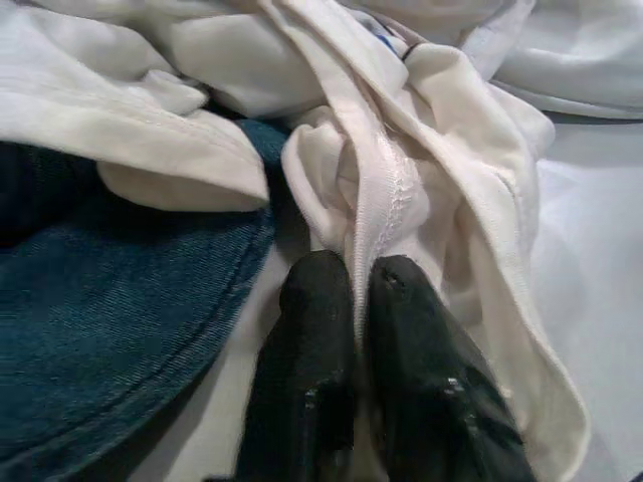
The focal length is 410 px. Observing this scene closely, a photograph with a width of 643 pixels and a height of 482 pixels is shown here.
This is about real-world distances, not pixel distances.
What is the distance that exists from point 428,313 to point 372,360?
0.015m

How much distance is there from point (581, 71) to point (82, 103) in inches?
7.28

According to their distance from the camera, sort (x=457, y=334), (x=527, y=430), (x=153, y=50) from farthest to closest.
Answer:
(x=153, y=50) > (x=527, y=430) > (x=457, y=334)

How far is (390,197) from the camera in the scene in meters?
0.100

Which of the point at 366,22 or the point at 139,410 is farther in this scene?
the point at 366,22

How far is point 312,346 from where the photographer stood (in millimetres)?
63

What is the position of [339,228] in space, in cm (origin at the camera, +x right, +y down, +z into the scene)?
(0.4, -0.3, 10.2)

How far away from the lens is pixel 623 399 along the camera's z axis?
0.098 m

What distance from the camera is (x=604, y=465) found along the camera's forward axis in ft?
0.285

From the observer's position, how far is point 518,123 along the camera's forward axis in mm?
142

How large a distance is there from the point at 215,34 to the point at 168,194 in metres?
0.049

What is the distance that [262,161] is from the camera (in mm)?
112

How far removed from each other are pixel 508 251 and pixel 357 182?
0.041m

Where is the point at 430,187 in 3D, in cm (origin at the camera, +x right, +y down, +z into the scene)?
(2.9, -1.5, 11.1)

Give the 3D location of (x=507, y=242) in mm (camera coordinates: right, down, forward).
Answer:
(46, 0, 102)

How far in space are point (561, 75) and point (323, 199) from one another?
0.136m

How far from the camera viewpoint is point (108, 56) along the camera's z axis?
11.2 centimetres

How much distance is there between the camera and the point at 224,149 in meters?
0.100

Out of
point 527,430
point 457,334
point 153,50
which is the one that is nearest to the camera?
point 457,334

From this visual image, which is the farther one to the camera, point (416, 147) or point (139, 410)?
point (416, 147)

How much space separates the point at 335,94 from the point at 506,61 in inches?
4.05

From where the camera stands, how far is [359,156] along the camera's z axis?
100mm

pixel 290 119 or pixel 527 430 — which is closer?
pixel 527 430
